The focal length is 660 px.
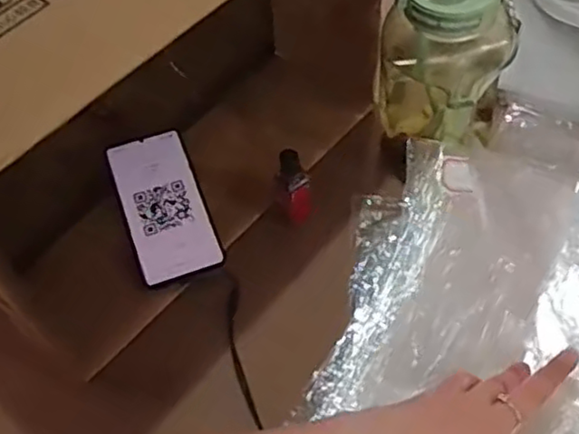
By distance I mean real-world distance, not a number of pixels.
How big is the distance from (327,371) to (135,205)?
23.3 cm

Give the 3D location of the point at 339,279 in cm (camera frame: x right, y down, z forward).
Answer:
(4.6, 5.8, 60.8)

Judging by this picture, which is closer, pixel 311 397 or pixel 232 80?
pixel 311 397

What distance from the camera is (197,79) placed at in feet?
2.145

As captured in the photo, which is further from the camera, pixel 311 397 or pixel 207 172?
pixel 207 172

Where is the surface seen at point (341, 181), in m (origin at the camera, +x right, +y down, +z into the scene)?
(0.050, -0.034, 0.635)

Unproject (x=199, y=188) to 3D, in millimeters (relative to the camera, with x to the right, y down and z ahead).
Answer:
(-84, -26, 627)

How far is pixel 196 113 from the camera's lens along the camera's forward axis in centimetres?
68.7

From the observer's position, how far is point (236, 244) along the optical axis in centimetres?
61.0

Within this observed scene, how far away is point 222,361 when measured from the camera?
55.5 cm

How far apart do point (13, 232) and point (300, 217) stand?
0.816 ft

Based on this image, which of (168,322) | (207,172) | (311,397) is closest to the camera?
(311,397)

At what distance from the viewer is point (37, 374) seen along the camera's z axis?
55.7 centimetres

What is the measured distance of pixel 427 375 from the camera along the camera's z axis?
49.0 centimetres

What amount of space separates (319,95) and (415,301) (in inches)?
9.81

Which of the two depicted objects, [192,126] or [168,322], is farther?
[192,126]

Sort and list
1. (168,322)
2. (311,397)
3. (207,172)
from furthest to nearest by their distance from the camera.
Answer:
(207,172), (168,322), (311,397)

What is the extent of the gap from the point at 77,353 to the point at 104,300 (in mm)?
49

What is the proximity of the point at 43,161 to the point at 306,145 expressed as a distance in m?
0.247

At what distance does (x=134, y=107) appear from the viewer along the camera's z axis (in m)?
0.613

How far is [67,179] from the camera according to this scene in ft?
1.945

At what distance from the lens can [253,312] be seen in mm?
584

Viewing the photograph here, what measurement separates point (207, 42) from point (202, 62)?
0.022 meters
